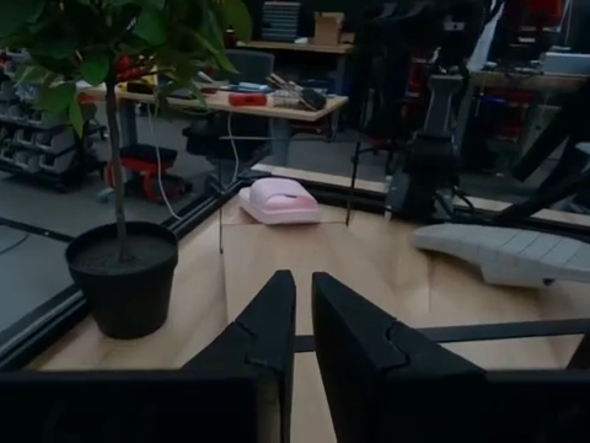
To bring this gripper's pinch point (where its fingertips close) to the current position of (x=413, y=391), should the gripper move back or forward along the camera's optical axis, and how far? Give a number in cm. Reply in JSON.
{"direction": "back", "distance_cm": 5.9}

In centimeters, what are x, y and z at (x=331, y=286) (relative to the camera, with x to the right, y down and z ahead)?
(0.8, 1.5, 9.6)

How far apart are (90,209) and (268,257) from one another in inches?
110.96

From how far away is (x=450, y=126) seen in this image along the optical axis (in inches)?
29.27

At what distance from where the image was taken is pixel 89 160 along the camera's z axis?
130.94 inches

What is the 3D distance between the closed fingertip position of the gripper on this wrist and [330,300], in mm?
24

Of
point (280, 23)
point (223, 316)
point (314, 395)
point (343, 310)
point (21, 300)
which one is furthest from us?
point (280, 23)

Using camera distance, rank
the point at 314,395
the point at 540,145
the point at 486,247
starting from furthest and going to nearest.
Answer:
the point at 540,145 > the point at 486,247 > the point at 314,395

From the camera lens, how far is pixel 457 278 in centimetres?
62.9

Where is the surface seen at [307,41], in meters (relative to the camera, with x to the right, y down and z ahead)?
(0.158, -2.350, 5.221)

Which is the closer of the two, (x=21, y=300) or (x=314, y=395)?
(x=314, y=395)

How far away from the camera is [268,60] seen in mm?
3015

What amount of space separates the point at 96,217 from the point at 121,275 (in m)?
2.75

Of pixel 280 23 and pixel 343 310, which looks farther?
pixel 280 23

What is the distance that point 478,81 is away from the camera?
2465 millimetres

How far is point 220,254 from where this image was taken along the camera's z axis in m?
0.64

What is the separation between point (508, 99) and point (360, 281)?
3656mm

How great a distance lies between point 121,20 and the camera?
0.867ft

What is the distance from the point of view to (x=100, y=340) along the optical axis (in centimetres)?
44.2

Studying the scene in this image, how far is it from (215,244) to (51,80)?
40.4 centimetres

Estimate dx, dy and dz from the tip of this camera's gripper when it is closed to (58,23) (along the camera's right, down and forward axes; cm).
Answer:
(-16.0, -15.2, 14.4)

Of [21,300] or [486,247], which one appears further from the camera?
[21,300]

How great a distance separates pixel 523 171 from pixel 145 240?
267.1 centimetres

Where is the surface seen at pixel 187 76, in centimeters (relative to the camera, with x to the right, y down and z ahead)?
(-9.3, -12.5, 33.8)

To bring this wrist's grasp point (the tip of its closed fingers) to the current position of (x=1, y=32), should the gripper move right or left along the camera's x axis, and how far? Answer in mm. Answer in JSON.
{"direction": "left", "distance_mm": 190}

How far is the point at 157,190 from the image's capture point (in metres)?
3.11

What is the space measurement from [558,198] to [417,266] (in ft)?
0.98
